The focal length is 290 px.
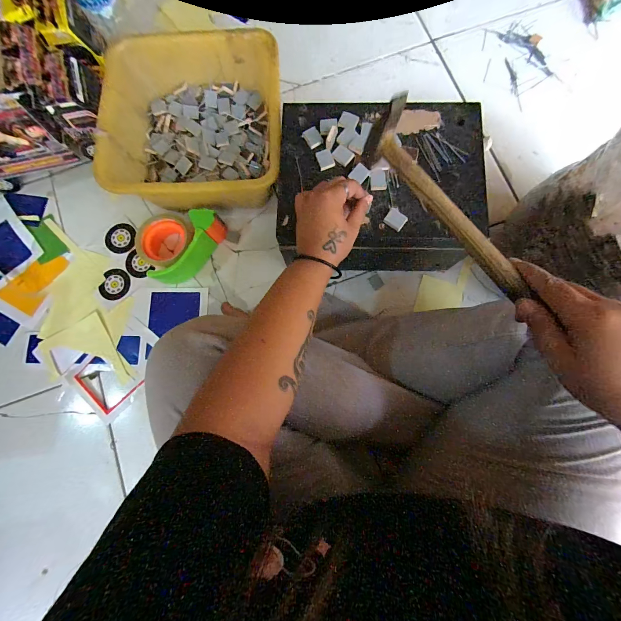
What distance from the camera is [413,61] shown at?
57.4 centimetres

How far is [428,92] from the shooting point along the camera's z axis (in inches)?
21.81

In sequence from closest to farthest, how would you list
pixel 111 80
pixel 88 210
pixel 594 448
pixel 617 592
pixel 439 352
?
pixel 617 592
pixel 594 448
pixel 439 352
pixel 111 80
pixel 88 210

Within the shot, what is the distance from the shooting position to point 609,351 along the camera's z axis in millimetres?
194

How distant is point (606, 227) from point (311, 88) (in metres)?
0.535

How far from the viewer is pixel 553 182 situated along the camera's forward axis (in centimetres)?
37.5

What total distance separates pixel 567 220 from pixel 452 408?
0.844 feet

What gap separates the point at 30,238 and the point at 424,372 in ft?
2.348

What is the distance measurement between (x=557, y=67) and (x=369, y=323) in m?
0.650

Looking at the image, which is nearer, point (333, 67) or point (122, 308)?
point (122, 308)

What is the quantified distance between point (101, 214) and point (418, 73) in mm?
673

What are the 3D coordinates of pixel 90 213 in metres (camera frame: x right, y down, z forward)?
(-0.419, -0.184, 0.552)

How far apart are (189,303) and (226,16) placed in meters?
0.603

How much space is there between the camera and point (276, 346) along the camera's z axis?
27.8cm

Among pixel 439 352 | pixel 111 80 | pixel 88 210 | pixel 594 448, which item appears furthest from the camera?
pixel 88 210

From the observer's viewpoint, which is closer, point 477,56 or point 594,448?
point 594,448

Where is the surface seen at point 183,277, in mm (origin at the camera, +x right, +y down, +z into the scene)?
(-226, -59, 512)

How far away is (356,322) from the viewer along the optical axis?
0.424 m

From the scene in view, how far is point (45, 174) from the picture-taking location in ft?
1.863

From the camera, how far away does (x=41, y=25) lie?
1.513ft

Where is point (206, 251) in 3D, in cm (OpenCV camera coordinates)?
(-18.3, -10.3, 50.8)

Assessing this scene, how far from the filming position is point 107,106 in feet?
1.476

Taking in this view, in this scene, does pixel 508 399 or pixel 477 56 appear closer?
pixel 508 399
